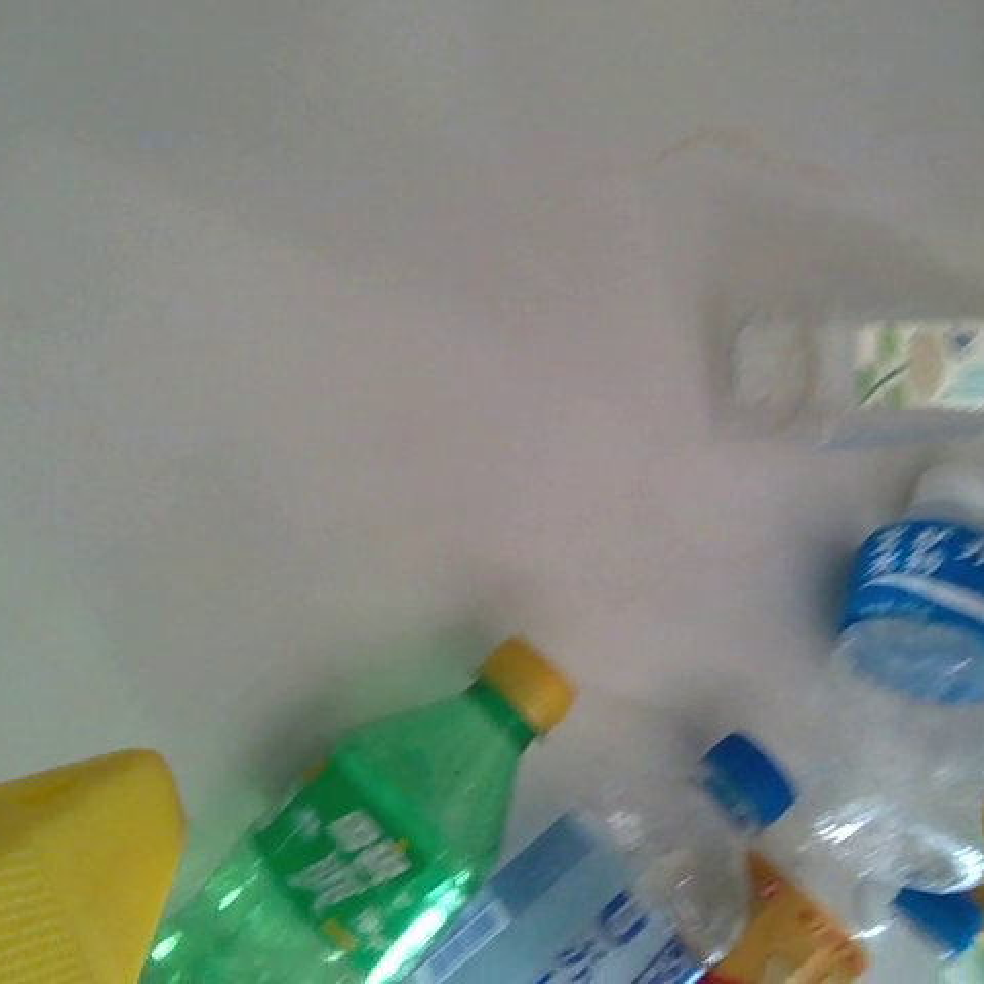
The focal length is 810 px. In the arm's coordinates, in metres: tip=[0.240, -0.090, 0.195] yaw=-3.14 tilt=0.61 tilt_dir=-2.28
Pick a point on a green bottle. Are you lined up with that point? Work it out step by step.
Green bottle: at (335, 890)
Spot straight below the gripper: (343, 602)
Gap right in the image ≈ -0.011 m
Gap up in the image ≈ -0.068 m
Image right, in the arm's axes = (cos(yaw), sin(yaw)) = (cos(-3.14), sin(-3.14)) = (-1.000, -0.002)
Image up, in the arm's axes = (-sin(yaw), cos(yaw)) = (0.002, -1.000)
Move = gap right × image right + gap up × image up = -0.011 × (-1.000, -0.002) + (-0.068) × (0.002, -1.000) = (0.011, 0.068) m
Target = tip + move = (0.240, -0.090) + (0.011, 0.068) = (0.251, -0.022) m
Length of the move = √(0.011² + 0.068²) = 0.069 m
Lined up (within 0.02 m)? 0.069 ≥ 0.02, so no
